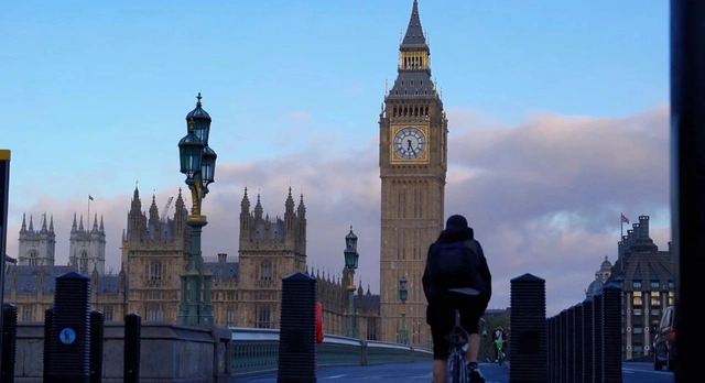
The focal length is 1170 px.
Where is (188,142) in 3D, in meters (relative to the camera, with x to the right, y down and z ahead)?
(-3.02, -0.90, 21.61)

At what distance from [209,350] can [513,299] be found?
26.8 ft

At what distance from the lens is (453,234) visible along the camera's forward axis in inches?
286

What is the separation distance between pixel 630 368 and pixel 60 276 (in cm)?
2102

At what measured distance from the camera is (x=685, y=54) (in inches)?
94.4

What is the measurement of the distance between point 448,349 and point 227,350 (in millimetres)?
15547

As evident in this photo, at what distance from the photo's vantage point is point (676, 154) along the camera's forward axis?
7.95 feet

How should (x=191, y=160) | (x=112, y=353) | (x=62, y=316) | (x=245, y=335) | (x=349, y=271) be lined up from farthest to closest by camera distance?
1. (x=349, y=271)
2. (x=245, y=335)
3. (x=191, y=160)
4. (x=112, y=353)
5. (x=62, y=316)

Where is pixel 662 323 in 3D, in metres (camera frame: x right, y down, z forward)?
(6.96, 2.96, 26.28)

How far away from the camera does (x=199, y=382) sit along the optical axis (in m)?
19.5

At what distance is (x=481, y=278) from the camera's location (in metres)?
7.25

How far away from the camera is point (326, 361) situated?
41.2 metres

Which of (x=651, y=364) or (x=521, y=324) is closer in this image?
(x=521, y=324)

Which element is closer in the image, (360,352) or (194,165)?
(194,165)

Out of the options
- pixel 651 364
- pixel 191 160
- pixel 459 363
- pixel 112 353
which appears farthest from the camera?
pixel 651 364

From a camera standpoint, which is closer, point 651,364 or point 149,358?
point 149,358

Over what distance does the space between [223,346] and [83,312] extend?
9283 mm

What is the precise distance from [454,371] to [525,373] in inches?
285

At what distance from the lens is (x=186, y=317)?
70.1 feet

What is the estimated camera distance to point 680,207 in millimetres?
2416

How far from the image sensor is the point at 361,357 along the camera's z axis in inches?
2016

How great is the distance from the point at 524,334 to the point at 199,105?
35.3 ft

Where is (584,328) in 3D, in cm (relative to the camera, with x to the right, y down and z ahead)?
(330, 195, 1666)
